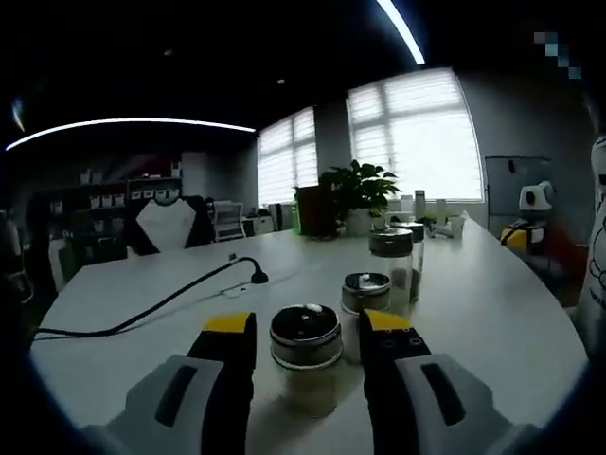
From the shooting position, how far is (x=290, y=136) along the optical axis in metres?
3.567

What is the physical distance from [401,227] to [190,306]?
1.192 feet

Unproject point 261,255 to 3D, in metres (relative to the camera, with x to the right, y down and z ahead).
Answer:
(-0.159, 0.102, 0.651)

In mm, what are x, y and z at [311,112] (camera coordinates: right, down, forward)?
(51, -1999, 3144)

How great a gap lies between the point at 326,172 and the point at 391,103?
213.6 centimetres

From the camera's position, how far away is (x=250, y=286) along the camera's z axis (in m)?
0.382

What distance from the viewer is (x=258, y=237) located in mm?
1060

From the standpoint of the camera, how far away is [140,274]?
40.8 centimetres

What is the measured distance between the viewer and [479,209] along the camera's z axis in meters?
1.641

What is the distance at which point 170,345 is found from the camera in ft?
0.553

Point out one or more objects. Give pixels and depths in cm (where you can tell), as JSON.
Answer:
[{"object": "white table", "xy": [492, 313]}, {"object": "black cable", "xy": [161, 303]}, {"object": "potted plant", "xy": [358, 194], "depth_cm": 91.3}]

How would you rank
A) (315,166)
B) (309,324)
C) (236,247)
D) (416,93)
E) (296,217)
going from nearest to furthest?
(309,324)
(236,247)
(296,217)
(416,93)
(315,166)

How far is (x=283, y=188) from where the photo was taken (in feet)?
12.472

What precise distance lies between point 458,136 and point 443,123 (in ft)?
0.803

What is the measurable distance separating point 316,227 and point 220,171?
479.7 centimetres

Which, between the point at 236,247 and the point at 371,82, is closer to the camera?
the point at 236,247

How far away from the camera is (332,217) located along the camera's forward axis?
3.171 feet

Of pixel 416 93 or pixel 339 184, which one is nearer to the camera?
pixel 339 184
